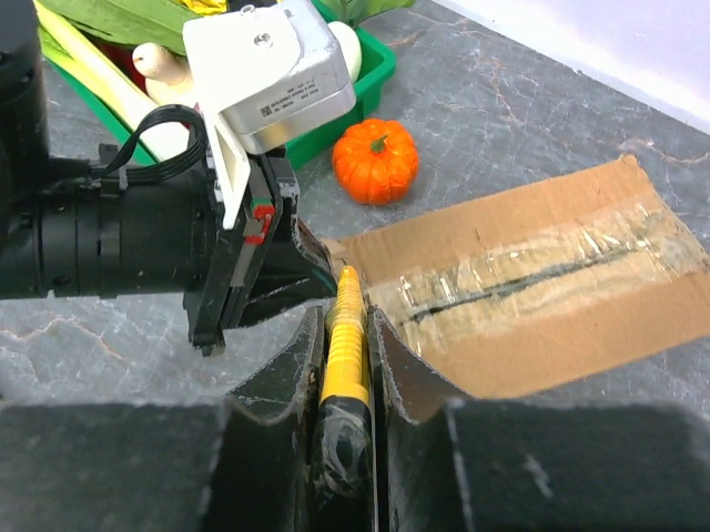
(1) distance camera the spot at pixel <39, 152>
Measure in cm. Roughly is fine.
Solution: Close to 13 cm.
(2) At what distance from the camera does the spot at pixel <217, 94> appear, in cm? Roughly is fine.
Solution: Maybe 13 cm.
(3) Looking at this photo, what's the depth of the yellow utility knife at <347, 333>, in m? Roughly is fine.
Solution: About 0.12 m.
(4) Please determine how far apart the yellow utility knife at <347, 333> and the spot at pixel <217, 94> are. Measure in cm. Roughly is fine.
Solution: Around 8 cm, point to point.
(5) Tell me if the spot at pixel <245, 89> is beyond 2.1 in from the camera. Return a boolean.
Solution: True
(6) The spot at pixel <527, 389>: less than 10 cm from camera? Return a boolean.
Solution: False
